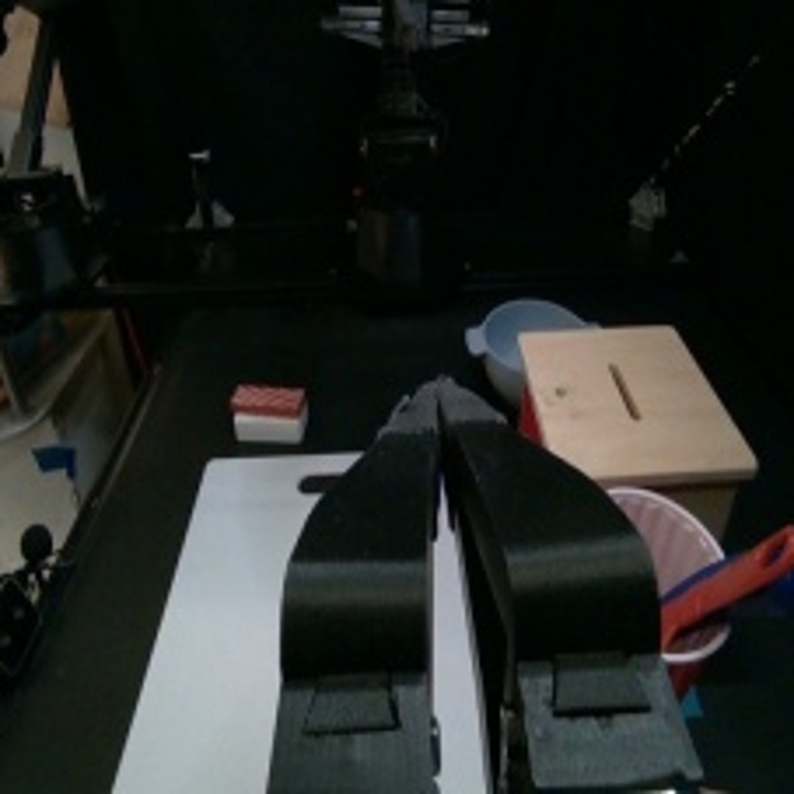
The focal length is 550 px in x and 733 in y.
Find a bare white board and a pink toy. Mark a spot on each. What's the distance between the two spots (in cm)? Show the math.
Bare white board: at (243, 617), depth: about 44.2 cm
Pink toy: at (274, 414), depth: about 57.7 cm
Offset across the image: about 11.2 cm
Depth offset = 57.7 - 44.2 = 13.5 cm
Distance = sqrt(offset across the image^2 + depth offset^2) = sqrt(11.2^2 + 13.5^2) = 17.5 cm
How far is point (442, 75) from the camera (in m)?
0.831
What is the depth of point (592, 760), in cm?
6.4
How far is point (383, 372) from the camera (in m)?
0.670
